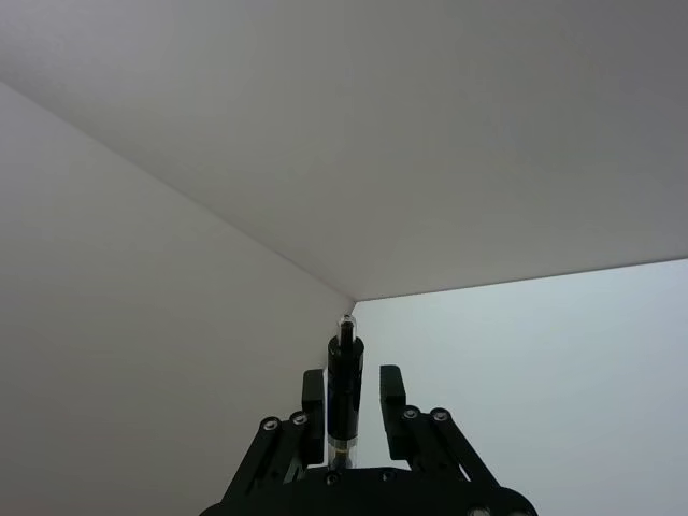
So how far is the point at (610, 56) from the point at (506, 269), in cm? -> 30.6 centimeters
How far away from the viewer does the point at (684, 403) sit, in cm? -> 31.8 centimeters
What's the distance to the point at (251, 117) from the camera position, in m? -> 0.466 meters
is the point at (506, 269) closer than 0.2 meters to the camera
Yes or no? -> no
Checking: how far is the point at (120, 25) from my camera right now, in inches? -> 16.6 inches
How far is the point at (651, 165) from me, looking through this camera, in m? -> 0.296 meters
